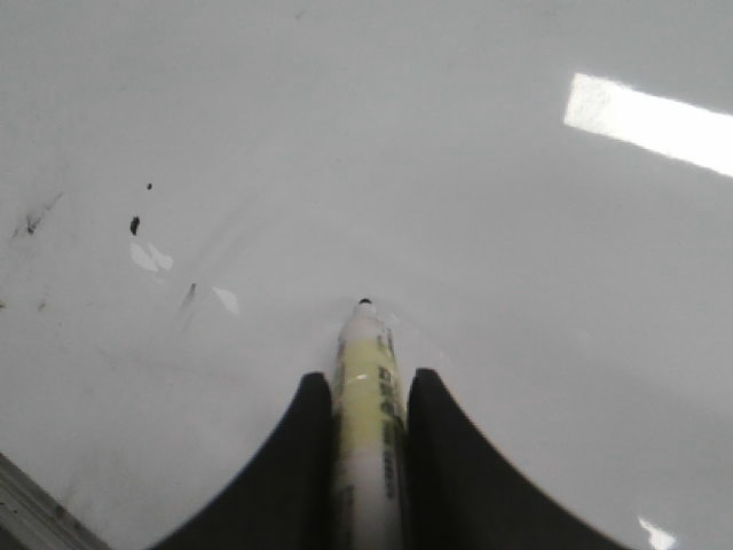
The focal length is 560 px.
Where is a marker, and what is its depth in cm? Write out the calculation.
Position in the image: (368, 394)
Edge pixels: (335, 424), (404, 424)
Apparent size = 404 - 335 = 69 px
Actual size ≈ 1.3 cm
Distance = focal length * actual size / apparent size = 560 * 1.3 / 69 = 10.6 cm
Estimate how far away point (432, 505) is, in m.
0.080
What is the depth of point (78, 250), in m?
0.227
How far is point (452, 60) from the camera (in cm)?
19.8
